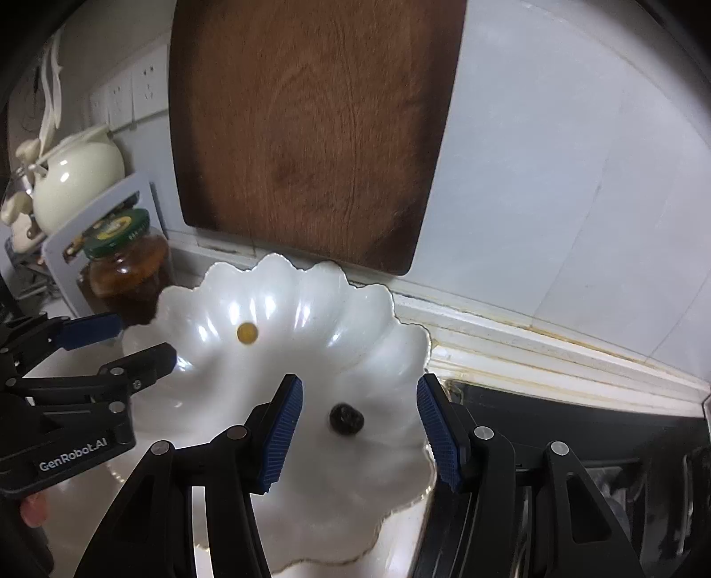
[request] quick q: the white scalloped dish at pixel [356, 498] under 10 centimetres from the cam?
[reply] no
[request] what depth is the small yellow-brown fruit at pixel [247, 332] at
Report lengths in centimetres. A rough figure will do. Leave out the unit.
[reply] 27
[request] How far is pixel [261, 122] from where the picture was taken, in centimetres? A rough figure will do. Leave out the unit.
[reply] 18
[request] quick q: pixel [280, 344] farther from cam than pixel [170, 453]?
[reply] yes
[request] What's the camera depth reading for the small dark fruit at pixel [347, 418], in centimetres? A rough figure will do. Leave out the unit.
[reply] 21
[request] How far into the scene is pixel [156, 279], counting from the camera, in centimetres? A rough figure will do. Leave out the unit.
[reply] 22
